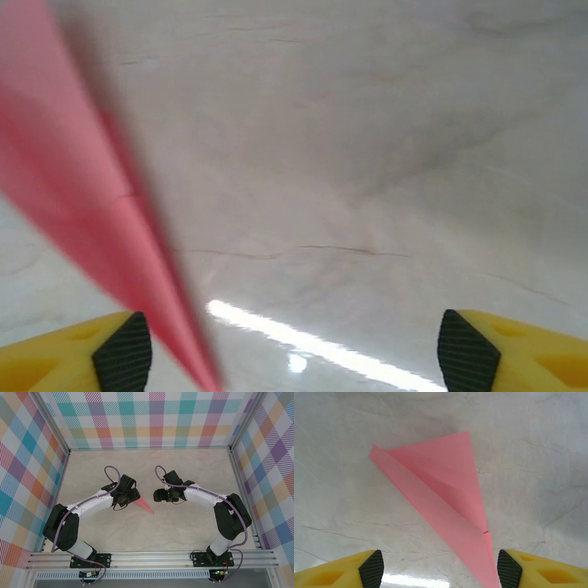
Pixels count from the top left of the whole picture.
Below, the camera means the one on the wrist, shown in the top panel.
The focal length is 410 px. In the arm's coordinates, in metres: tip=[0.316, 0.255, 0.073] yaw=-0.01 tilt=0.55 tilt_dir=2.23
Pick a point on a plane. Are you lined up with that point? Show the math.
Plane: pixel (52, 155)
Spot straight below the gripper: (352, 266)
Offset right in the picture ≈ -0.142 m
Offset up in the picture ≈ 0.043 m
Picture right, in the arm's axes = (cos(yaw), sin(yaw)) = (cos(-0.01), sin(-0.01)) = (1.000, -0.010)
Picture up, in the arm's axes = (-sin(yaw), cos(yaw)) = (0.010, 1.000)
Move = offset right * picture right + offset up * picture up = -0.142 * (1.000, -0.010) + 0.043 * (0.010, 1.000) = (-0.142, 0.044) m
Goal = tip + move = (0.316, 0.255) + (-0.142, 0.044) = (0.174, 0.299) m
Length of the move = sqrt((-0.142)^2 + 0.044^2) = 0.149 m
Lined up (within 0.02 m)? 0.149 >= 0.02, so no
